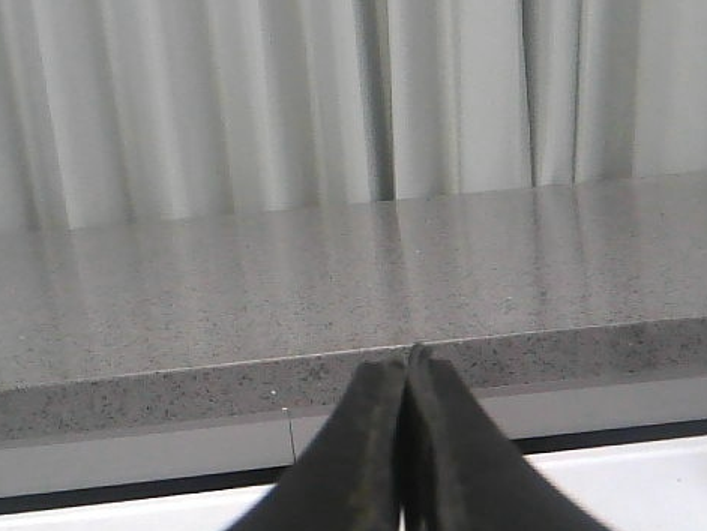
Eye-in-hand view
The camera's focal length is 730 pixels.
- Point column 141, row 221 closer than point column 425, row 444?
- Nope.
- Is point column 314, row 141 at less than 50cm from the camera?
- Nope.
- what depth is point column 219, row 419 at
Tell me briefly.
- Roughly 54.8cm from the viewpoint.
- I want to know how far point column 219, row 419 is from point column 239, row 20. Tell me briefly.
- Close to 68.4cm.
